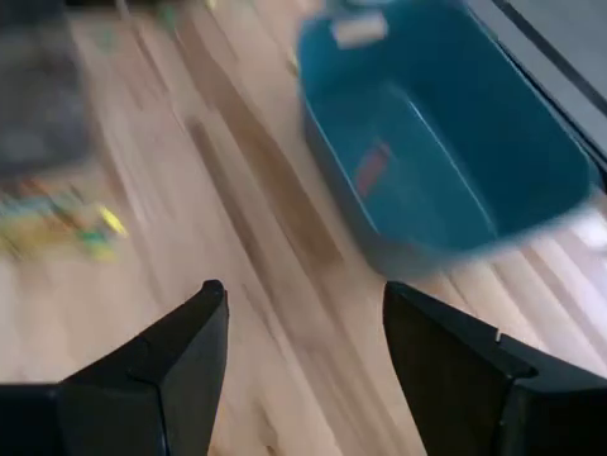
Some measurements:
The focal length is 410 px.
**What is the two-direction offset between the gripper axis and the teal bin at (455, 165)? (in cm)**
19.9 centimetres right; 4.1 centimetres down

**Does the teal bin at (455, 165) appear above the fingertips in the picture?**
yes

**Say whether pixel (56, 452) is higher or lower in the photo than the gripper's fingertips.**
lower

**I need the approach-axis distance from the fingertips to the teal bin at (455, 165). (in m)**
0.370 metres

